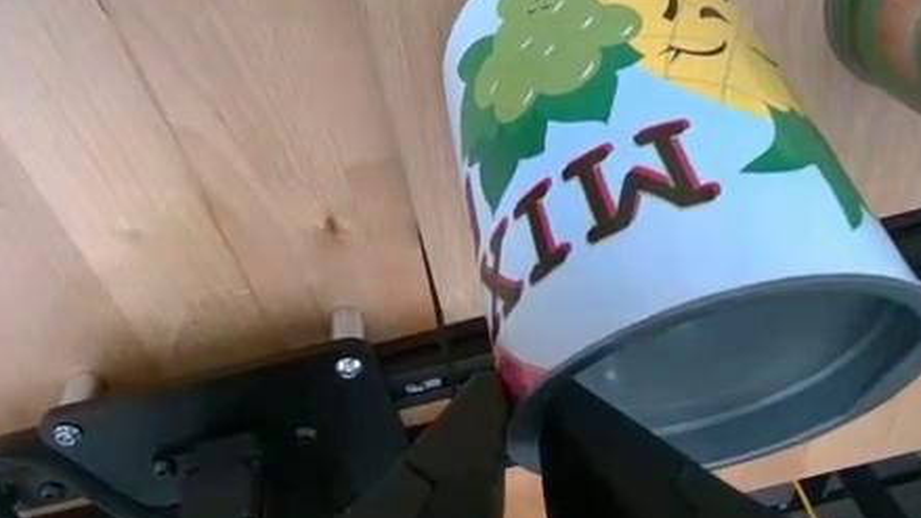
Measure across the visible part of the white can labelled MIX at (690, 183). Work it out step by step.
Physical size ≈ 5.9 cm
Opposite edges: (492, 320), (800, 109)
Apparent size = sqrt((800 - 492)^2 + (320 - 109)^2) = 373 px
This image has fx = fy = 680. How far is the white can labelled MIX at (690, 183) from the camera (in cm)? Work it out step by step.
Depth = focal length * physical size / apparent size = 680 * 5.9 / 373 = 10.8 cm
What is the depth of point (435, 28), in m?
0.149
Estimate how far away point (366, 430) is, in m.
0.263
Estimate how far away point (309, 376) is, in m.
0.244
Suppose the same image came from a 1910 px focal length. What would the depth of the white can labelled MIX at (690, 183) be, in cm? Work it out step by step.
Depth = focal length * physical size / apparent size = 1910 * 5.9 / 373 = 30.2 cm
